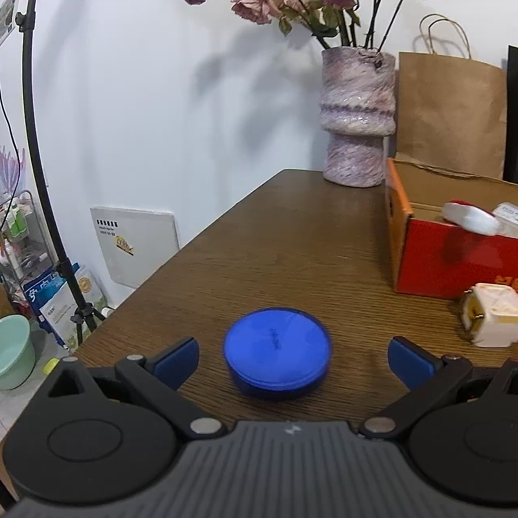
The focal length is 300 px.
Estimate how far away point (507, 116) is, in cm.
37.8
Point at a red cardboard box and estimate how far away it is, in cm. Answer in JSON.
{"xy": [438, 258], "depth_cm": 21.2}
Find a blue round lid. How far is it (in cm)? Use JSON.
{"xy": [276, 348], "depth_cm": 17.3}
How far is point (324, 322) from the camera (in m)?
0.216
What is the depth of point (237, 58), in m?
0.523
